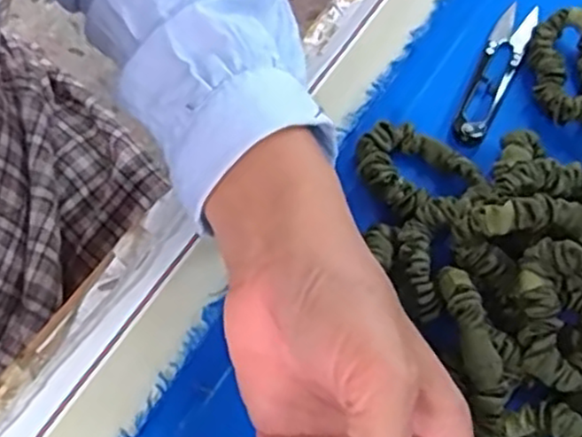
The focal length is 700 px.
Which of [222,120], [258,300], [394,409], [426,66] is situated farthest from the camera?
[426,66]

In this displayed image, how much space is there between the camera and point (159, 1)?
1.029 feet

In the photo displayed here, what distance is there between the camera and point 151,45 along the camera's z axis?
0.999 ft

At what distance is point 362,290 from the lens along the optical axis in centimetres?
23.2

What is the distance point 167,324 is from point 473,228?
14.7 centimetres

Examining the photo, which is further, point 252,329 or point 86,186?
point 86,186

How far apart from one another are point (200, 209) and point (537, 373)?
0.162 m

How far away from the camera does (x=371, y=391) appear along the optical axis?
213mm

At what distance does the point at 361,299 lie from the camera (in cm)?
22.9

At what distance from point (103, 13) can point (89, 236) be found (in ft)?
0.469

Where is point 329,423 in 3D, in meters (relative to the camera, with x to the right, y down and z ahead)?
(0.014, 0.075, 0.256)

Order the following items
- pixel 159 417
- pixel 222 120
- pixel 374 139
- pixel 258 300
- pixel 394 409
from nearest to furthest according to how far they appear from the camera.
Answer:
pixel 394 409
pixel 258 300
pixel 222 120
pixel 159 417
pixel 374 139

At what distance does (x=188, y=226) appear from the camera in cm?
34.3

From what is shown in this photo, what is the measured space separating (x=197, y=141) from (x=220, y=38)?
44 millimetres

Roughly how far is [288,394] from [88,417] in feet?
0.336

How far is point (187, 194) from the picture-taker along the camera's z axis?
30.1 centimetres

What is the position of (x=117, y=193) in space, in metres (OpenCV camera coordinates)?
(-0.104, -0.015, 0.426)

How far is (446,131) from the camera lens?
0.378 m

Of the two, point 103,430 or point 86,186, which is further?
point 86,186

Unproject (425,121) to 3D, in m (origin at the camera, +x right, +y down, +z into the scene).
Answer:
(0.073, -0.052, 0.380)

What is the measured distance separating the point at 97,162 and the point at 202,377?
0.591 feet

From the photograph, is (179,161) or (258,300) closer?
(258,300)

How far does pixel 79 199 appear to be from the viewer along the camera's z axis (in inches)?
16.99
